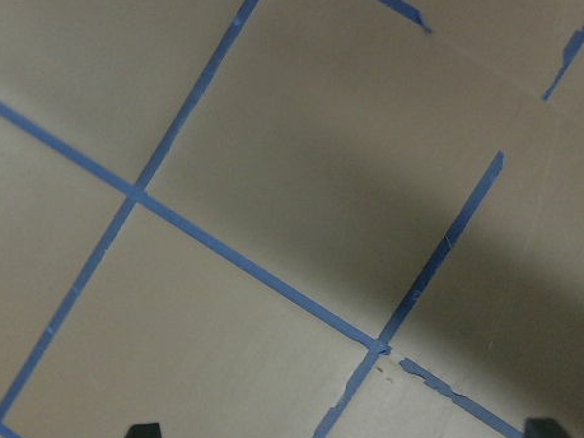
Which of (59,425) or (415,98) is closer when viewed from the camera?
(415,98)

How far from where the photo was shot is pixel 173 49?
48.8 cm

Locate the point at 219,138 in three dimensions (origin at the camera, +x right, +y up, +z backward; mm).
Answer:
(-60, 67, -487)

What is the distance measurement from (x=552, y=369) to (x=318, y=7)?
1.138 ft

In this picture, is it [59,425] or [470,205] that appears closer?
[470,205]

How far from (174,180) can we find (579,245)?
33.0cm

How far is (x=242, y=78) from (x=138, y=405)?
28.9 centimetres

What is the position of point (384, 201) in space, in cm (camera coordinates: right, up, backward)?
(7.5, 1.4, -47.8)

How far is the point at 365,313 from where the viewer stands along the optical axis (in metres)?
0.48

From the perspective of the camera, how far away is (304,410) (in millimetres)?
489

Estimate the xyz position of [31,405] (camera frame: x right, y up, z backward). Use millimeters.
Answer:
(-225, -161, -509)

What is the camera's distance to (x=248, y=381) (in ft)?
1.61

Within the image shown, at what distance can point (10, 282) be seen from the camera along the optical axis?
506mm

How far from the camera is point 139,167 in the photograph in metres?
0.49

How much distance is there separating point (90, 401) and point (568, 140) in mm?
448

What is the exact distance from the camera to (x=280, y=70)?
0.48 meters

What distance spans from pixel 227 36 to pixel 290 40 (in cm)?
5.2

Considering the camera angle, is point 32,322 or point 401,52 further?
point 32,322

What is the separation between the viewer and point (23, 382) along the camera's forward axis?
1.669 ft

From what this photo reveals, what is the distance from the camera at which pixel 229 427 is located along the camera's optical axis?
495mm

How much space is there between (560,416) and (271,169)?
306mm
